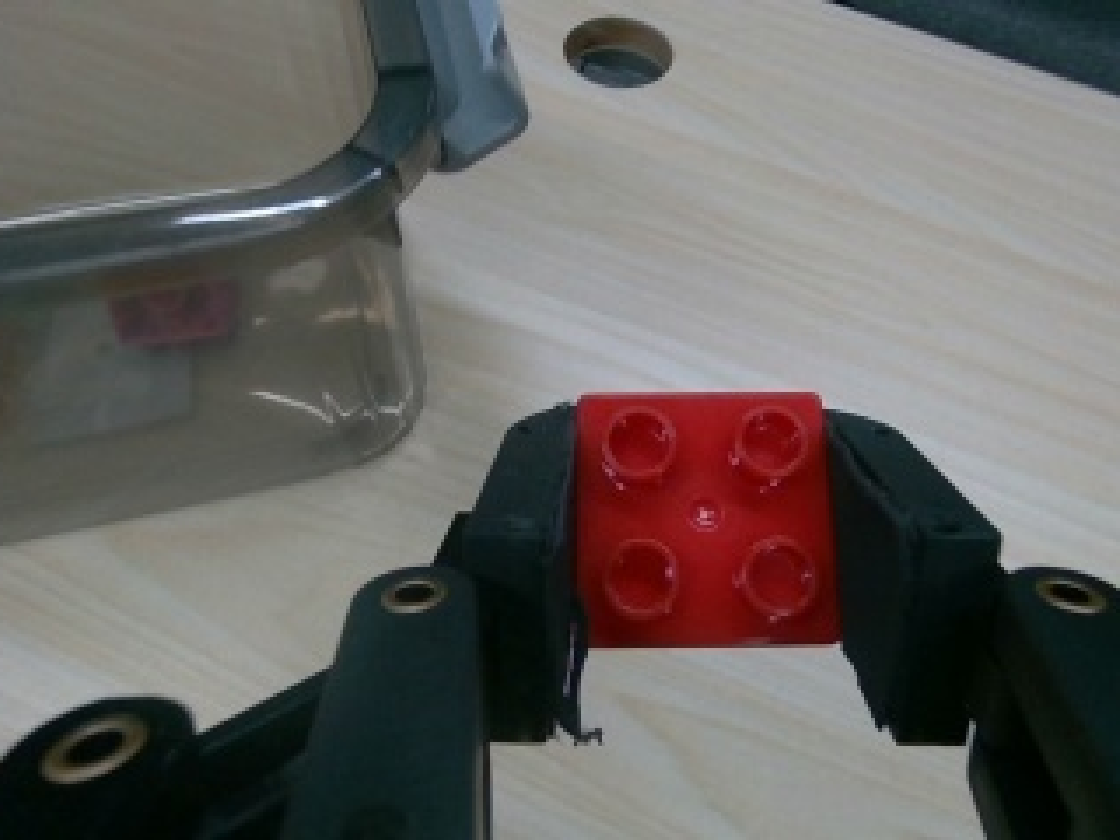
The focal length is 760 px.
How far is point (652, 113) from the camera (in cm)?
32.9
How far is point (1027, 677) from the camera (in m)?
0.062
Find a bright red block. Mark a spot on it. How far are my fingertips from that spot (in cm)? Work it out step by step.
Where the fingertips would meet: at (692, 463), depth ≈ 11.2 cm
Bright red block: at (701, 463), depth ≈ 9.5 cm
Ahead = object depth - fingertip depth = 9.5 - 11.2 = -1.7 cm
Right of the fingertips ≈ 0.0 cm
Down from the fingertips ≈ -0.1 cm
Distance = sqrt(ahead^2 + right^2 + down^2) = sqrt((-1.7)^2 + 0.0^2 + (-0.1)^2) = 1.7 cm
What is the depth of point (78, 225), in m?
0.117
